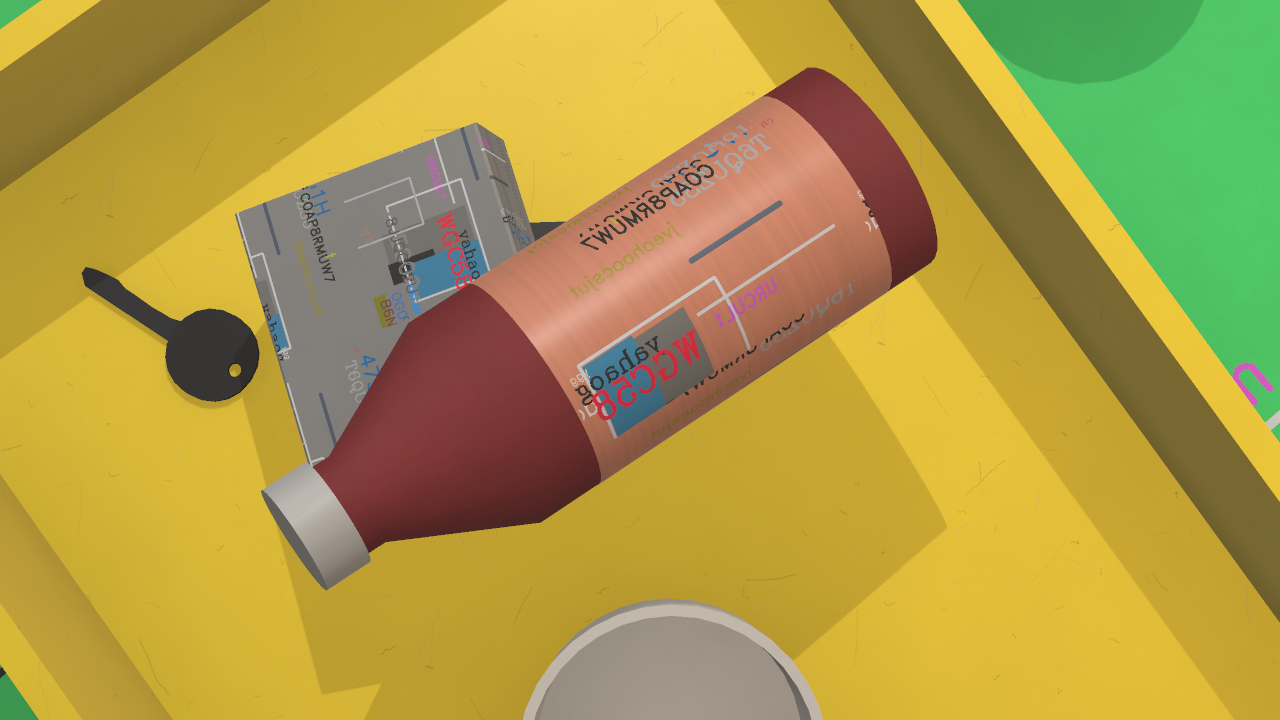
Longest visible extent of the bottle @ (618, 328)?
1: 1.0 inches
2: 7.2 inches
3: 2.0 inches
4: 3.8 inches
Answer: 2
How wide does the hand have to open to take the bottle @ (618, 328)?
1: 2.4 inches
2: 1.2 inches
Answer: 1
I need the actual distance from the bottle @ (618, 328) to the key @ (191, 341), not the on-screen one.
1: 15.0 inches
2: 7.5 inches
Answer: 2
What's the range from the camera to the key @ (191, 341)?
1: 23.5 inches
2: 34.9 inches
3: 51.9 inches
Answer: 2
Find the depth of the bottle @ (618, 328).
1: 7.3 inches
2: 14.6 inches
3: 58.5 inches
4: 29.3 inches
Answer: 4
